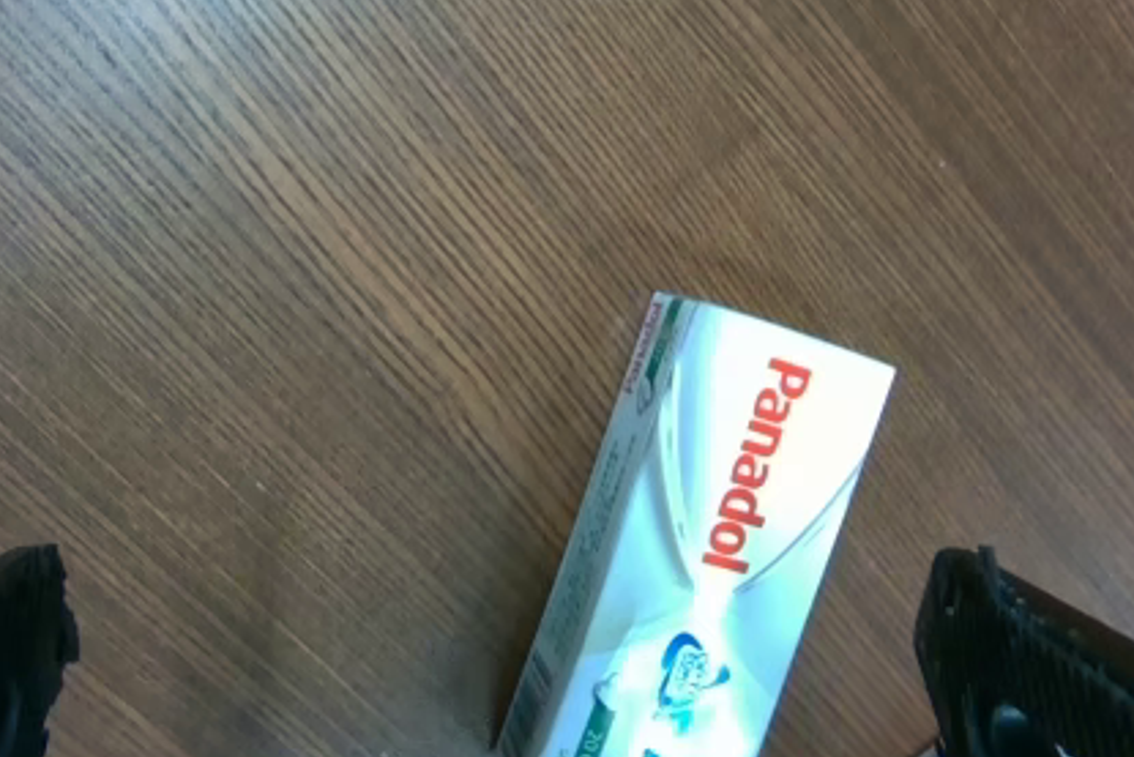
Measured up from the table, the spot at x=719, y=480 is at 2.4 centimetres.
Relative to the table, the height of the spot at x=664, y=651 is 2.5 centimetres.
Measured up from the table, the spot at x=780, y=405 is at 2.4 centimetres.
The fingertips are 10.8 centimetres off the table.
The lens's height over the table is 19.9 centimetres.
